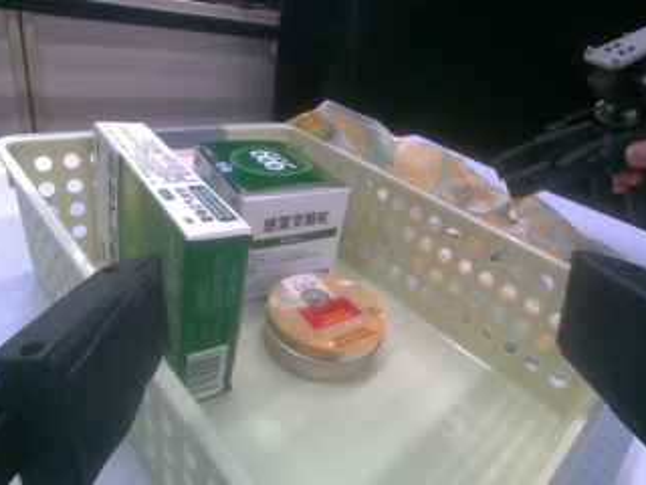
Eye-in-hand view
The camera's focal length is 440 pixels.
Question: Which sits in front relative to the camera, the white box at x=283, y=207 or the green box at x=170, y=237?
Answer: The green box, I think.

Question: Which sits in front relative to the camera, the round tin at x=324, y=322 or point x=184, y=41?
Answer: The round tin at x=324, y=322, I think.

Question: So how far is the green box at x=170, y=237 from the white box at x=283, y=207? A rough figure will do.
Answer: That's roughly 9 centimetres.

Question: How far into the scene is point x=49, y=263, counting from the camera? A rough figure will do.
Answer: Its depth is about 22 centimetres.

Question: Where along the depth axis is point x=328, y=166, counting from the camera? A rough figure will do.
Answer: About 34 centimetres.

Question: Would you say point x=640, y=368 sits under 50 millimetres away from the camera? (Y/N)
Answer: N

